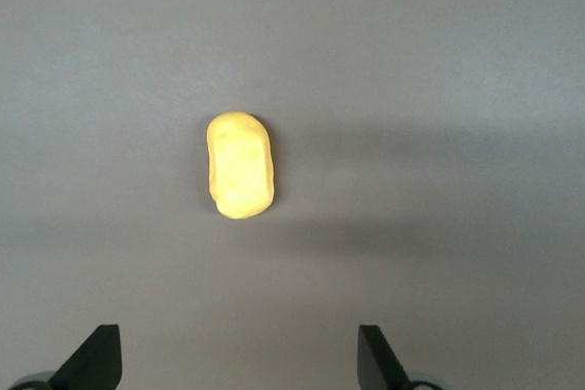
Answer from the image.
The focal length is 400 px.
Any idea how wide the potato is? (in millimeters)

52 mm

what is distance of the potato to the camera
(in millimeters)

315 mm

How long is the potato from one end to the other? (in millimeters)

87 mm

